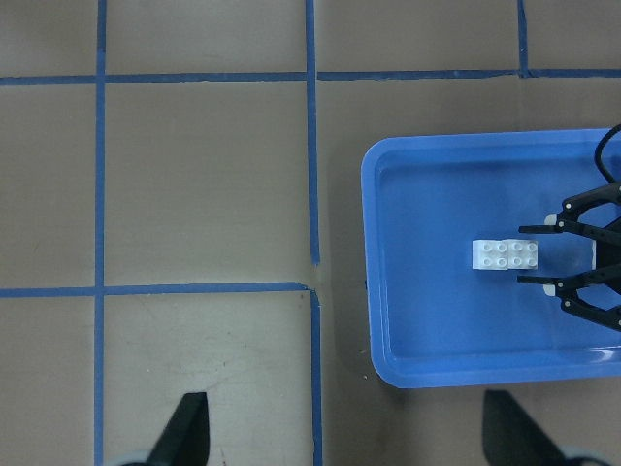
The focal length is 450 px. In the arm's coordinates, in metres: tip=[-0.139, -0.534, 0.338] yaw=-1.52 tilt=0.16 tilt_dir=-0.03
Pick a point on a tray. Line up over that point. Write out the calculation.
Tray: pixel (451, 324)
Where the gripper would land: (320, 302)
Gap right in the image ≈ 0.146 m
Gap up in the image ≈ -0.026 m
Image right, in the arm's axes = (cos(yaw), sin(yaw)) = (cos(-1.52), sin(-1.52)) = (0.051, -0.999)
Image up, in the arm's axes = (-sin(yaw), cos(yaw)) = (0.999, 0.051)
Move = gap right × image right + gap up × image up = 0.146 × (0.051, -0.999) + (-0.026) × (0.999, 0.051) = (-0.019, -0.147) m
Goal = tip + move = (-0.139, -0.534) + (-0.019, -0.147) = (-0.158, -0.681) m
Length of the move = √((-0.019)² + (-0.147)²) = 0.148 m
Lined up to begin with (within 0.02 m)? 0.148 ≥ 0.02, so no
